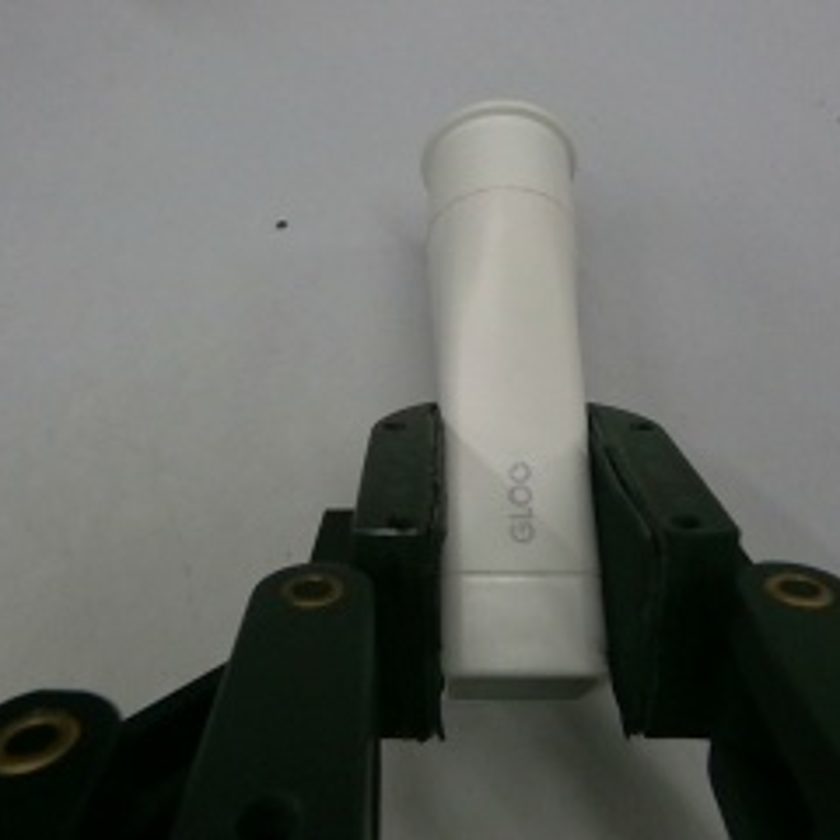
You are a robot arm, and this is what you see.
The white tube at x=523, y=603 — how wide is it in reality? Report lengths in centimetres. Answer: 1.6 centimeters
